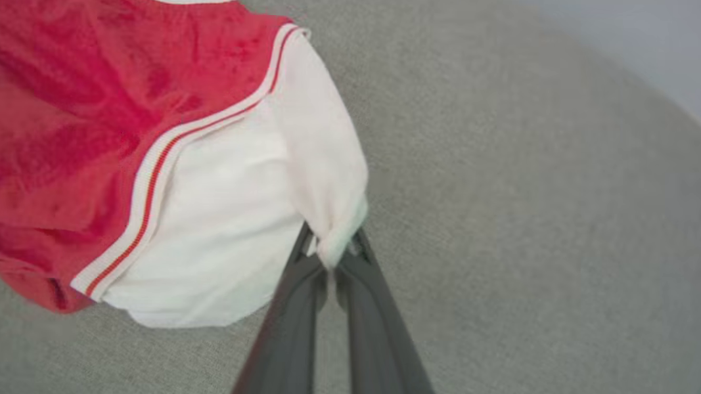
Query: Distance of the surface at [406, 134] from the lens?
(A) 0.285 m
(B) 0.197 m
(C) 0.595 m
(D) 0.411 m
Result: B
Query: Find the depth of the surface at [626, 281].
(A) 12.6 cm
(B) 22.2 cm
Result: B
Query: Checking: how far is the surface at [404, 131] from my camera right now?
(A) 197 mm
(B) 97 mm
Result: A
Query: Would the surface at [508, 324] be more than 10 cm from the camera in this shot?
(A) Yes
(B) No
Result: A
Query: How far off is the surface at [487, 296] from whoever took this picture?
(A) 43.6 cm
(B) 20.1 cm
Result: B
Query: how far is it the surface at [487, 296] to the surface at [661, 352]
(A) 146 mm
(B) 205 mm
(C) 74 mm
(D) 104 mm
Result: A
